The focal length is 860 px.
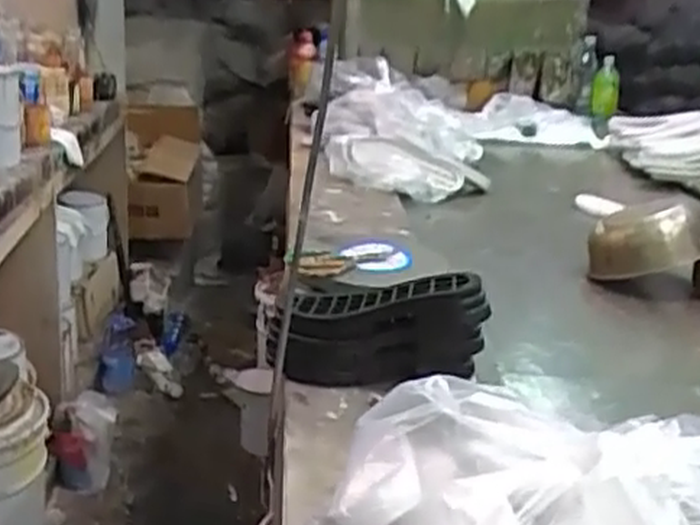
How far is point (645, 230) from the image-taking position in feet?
4.687

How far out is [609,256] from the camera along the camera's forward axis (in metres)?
1.494

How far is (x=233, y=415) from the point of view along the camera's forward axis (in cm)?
222.7

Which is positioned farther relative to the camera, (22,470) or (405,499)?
(22,470)

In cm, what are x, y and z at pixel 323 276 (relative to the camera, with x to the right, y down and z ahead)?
(-4.0, 2.1, 127.3)

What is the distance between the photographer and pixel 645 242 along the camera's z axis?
1.442 metres

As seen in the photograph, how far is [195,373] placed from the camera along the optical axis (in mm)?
2504

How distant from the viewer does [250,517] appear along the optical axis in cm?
190.3

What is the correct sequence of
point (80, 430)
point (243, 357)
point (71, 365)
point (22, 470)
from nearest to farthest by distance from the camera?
1. point (22, 470)
2. point (80, 430)
3. point (71, 365)
4. point (243, 357)

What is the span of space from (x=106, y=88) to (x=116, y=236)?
0.547m

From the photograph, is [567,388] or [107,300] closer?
[567,388]

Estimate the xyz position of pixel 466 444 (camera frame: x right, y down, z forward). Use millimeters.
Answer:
(74, 116, 559)

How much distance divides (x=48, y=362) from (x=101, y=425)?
19.9cm

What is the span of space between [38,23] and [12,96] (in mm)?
546

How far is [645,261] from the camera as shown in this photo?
145.1 cm

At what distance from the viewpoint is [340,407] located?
3.108 ft

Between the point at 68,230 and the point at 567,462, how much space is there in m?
1.975

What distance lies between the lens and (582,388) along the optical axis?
1.059 meters

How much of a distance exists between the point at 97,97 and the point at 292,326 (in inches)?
44.54

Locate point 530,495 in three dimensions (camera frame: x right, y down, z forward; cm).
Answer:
(11.0, 14.3, 53.9)

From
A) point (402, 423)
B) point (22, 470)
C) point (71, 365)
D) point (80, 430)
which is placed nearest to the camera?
point (402, 423)

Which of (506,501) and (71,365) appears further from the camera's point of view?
(71,365)

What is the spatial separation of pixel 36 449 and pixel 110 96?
2.568ft
